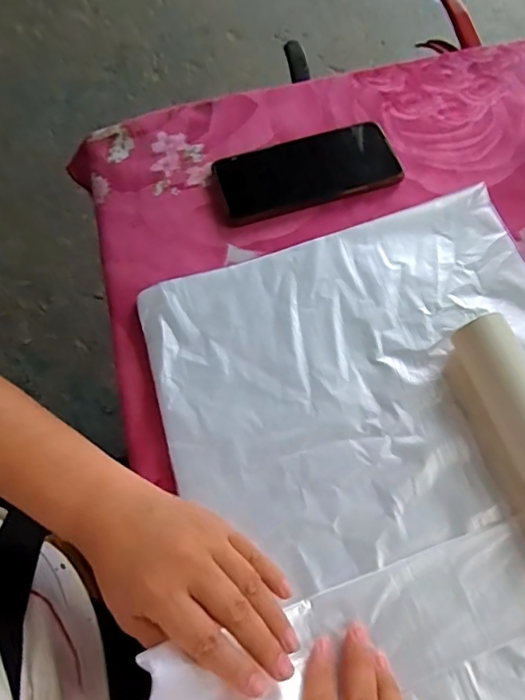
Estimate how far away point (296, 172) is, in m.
0.467
